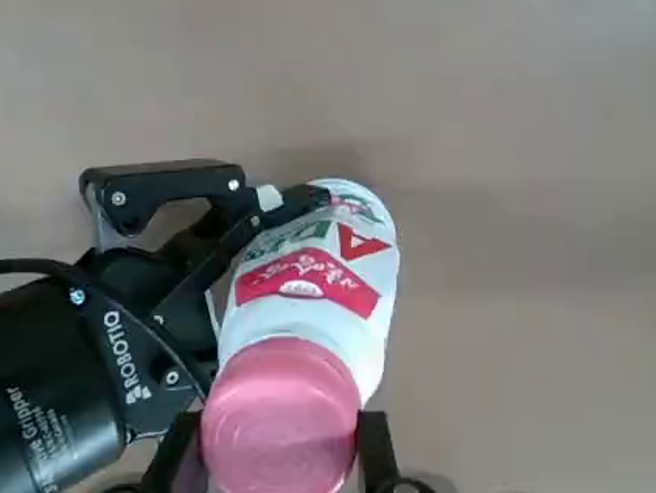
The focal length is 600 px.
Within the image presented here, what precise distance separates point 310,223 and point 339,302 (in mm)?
64

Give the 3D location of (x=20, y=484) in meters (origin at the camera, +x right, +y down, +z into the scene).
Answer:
(-0.094, 0.072, 0.183)

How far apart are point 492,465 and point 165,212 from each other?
0.24 meters

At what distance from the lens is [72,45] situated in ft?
1.05

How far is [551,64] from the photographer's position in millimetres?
303

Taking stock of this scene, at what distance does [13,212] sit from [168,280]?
17.2cm

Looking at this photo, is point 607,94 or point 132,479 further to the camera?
point 132,479

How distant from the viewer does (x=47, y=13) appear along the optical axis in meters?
0.32

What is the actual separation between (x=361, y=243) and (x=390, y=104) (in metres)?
0.11

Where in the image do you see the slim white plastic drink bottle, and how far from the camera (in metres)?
(325,262), 0.200 metres

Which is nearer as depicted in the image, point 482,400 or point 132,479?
point 482,400

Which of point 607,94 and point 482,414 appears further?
point 482,414

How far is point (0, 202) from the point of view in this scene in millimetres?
346

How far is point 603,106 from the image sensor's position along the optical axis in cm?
30.6

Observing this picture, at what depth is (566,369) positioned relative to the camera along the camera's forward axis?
1.126 feet

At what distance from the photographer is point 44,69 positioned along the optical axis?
32.5cm

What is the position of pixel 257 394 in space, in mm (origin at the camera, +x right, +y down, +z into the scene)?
(-17, 35, 145)

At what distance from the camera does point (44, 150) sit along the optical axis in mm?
336
